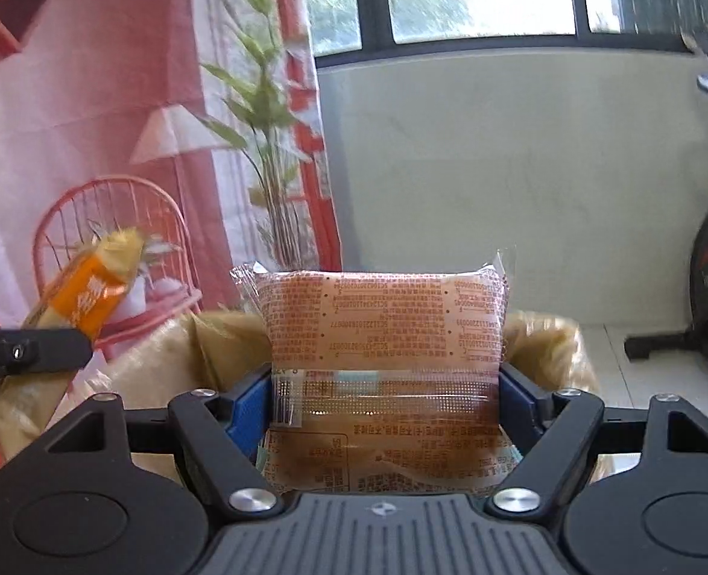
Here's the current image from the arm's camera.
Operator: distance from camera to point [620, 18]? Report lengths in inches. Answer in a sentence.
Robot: The camera is separated from point [620, 18] by 44.9 inches.
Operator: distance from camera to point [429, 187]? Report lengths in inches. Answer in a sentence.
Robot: The camera is separated from point [429, 187] by 57.5 inches.
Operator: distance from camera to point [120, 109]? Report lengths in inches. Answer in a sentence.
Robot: The camera is separated from point [120, 109] by 34.2 inches.
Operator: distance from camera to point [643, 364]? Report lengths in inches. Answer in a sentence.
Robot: The camera is separated from point [643, 364] by 49.4 inches.
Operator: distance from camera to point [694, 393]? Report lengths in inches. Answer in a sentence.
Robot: The camera is separated from point [694, 393] by 41.7 inches.
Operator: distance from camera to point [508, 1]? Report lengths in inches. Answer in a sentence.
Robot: The camera is separated from point [508, 1] by 49.2 inches.
